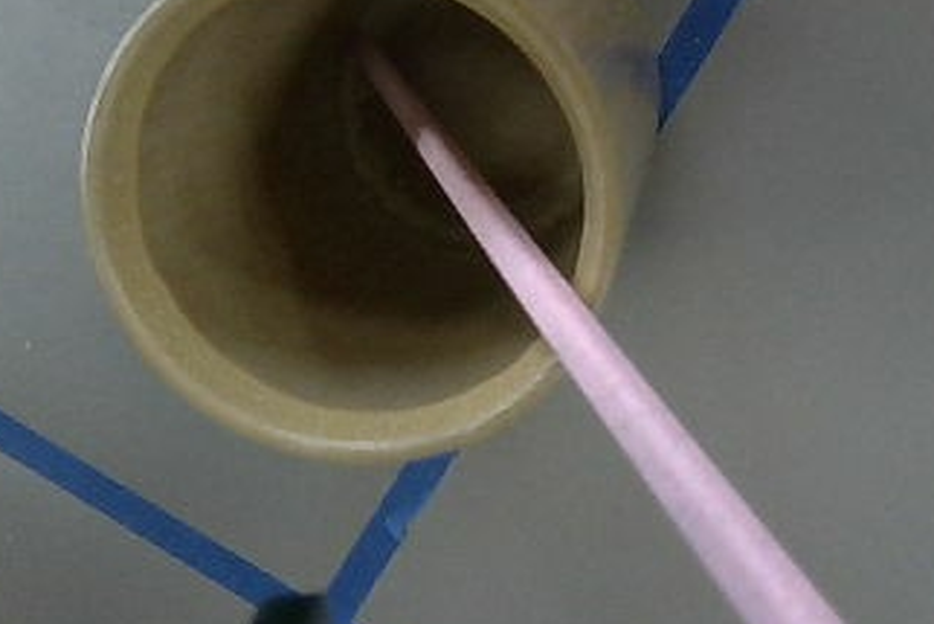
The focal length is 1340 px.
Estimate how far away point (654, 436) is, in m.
0.160
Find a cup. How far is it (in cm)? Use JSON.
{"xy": [291, 274], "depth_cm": 25.5}
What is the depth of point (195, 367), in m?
0.208
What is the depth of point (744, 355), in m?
0.327
